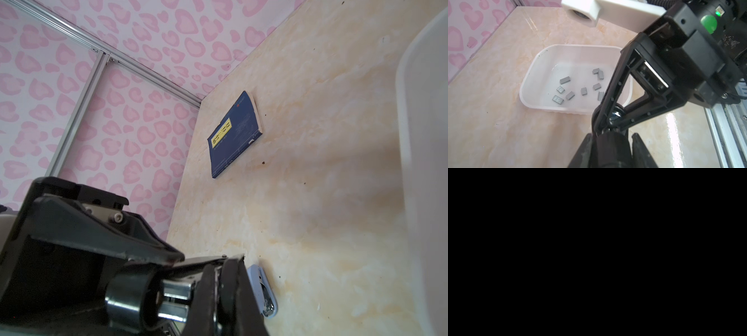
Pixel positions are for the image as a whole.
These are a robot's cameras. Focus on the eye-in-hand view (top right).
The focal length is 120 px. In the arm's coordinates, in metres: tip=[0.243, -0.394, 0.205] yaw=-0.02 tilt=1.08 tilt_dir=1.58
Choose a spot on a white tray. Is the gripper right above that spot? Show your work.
White tray: pixel (577, 46)
Where the gripper would land: (615, 154)
Gap right in the picture ~ -0.095 m
Gap up in the picture ~ 0.225 m
Picture right, in the arm's axes = (cos(yaw), sin(yaw)) = (cos(-0.02), sin(-0.02)) = (1.000, -0.020)
Picture up, in the arm's axes = (-sin(yaw), cos(yaw)) = (0.020, 1.000)
Move = gap right * picture right + gap up * picture up = -0.095 * (1.000, -0.020) + 0.225 * (0.020, 1.000) = (-0.090, 0.227) m
New position = tip + move = (0.243, -0.394) + (-0.090, 0.227) = (0.153, -0.167) m
Length of the move = sqrt((-0.090)**2 + 0.227**2) = 0.244 m
Lined up (within 0.02 m)? 0.244 >= 0.02, so no
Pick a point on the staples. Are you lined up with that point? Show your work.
Staples: pixel (583, 91)
Where the gripper would land: (615, 154)
Gap right in the picture ~ -0.081 m
Gap up in the picture ~ 0.131 m
Picture right, in the arm's axes = (cos(yaw), sin(yaw)) = (cos(-0.02), sin(-0.02)) = (1.000, -0.020)
Picture up, in the arm's axes = (-sin(yaw), cos(yaw)) = (0.020, 1.000)
Move = gap right * picture right + gap up * picture up = -0.081 * (1.000, -0.020) + 0.131 * (0.020, 1.000) = (-0.078, 0.133) m
New position = tip + move = (0.243, -0.394) + (-0.078, 0.133) = (0.165, -0.261) m
Length of the move = sqrt((-0.078)**2 + 0.133**2) = 0.154 m
Lined up (within 0.02 m)? 0.154 >= 0.02, so no
